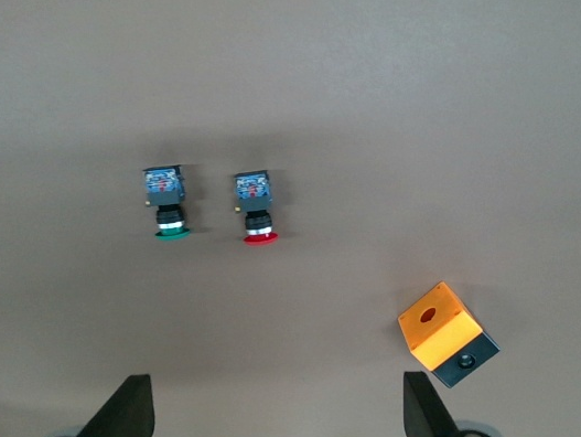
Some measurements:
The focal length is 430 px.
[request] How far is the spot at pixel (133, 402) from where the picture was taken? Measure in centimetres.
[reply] 13.6 centimetres.
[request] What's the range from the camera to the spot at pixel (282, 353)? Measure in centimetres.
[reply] 53.2 centimetres.
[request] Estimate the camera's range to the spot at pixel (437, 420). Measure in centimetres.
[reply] 11.4 centimetres.
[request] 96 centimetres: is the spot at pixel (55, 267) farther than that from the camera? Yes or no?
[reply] No.
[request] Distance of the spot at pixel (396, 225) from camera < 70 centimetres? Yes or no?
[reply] Yes.
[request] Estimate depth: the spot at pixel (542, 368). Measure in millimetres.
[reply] 523 millimetres.
